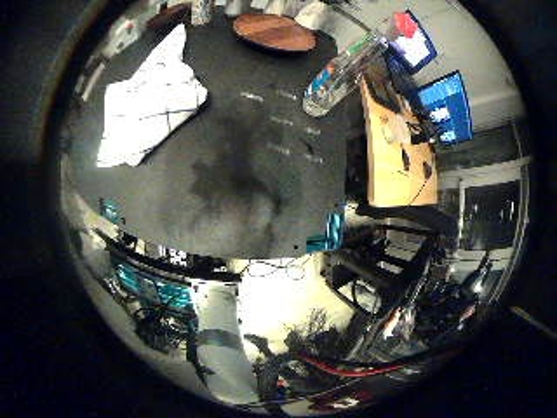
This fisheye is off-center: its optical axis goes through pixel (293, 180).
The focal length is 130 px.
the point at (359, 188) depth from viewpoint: 118.1 centimetres
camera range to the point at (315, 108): 25.7 centimetres
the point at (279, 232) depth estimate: 23.6 centimetres
